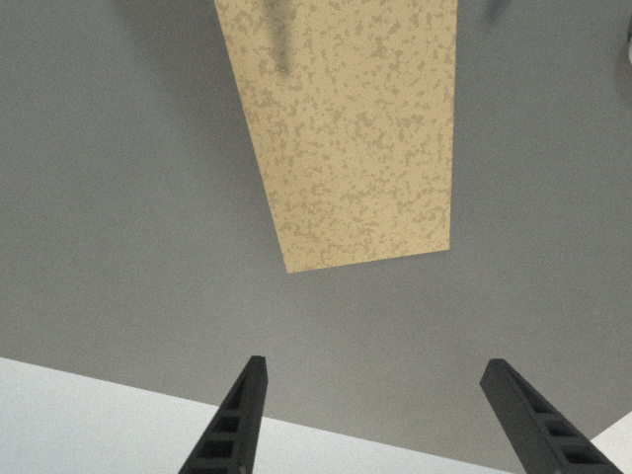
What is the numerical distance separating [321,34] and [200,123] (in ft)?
0.314

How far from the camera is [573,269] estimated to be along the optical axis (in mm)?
241

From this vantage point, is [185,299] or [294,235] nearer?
[294,235]

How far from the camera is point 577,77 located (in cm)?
17.8

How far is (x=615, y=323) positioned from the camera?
0.877ft

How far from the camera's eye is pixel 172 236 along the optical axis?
0.230 m

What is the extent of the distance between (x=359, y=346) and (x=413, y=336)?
53 millimetres

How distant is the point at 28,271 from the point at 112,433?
1.686 meters

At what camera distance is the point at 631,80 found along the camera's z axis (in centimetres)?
17.8

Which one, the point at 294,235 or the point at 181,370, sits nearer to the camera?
the point at 294,235

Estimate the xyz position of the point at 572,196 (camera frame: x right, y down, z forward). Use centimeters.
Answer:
(19.1, -3.1, 21.2)

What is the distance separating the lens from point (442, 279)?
0.247m

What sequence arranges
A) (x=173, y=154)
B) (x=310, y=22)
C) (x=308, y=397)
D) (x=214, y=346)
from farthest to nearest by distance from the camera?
1. (x=308, y=397)
2. (x=214, y=346)
3. (x=173, y=154)
4. (x=310, y=22)

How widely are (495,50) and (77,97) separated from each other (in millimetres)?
264

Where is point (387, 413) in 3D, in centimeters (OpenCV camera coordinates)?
(8.3, 20.5, 33.1)

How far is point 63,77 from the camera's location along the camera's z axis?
18.0cm

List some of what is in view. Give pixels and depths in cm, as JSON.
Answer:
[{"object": "box", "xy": [349, 121], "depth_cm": 16.8}]

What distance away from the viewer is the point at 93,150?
0.657 ft
